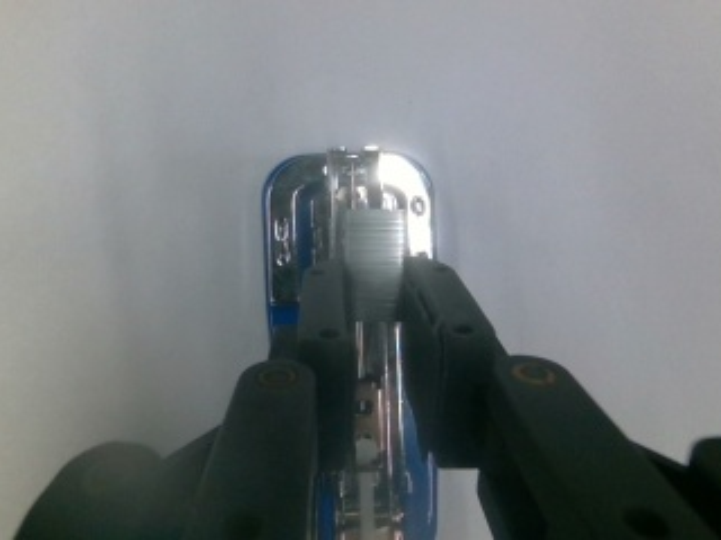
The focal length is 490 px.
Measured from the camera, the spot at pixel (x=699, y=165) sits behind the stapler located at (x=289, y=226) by 26 mm.
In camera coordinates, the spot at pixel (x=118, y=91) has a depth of 166 mm.
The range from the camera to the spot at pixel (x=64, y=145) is 165 mm.
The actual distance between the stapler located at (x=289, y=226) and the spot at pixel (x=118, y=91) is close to 81 mm.
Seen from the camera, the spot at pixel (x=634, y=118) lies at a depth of 178 mm.
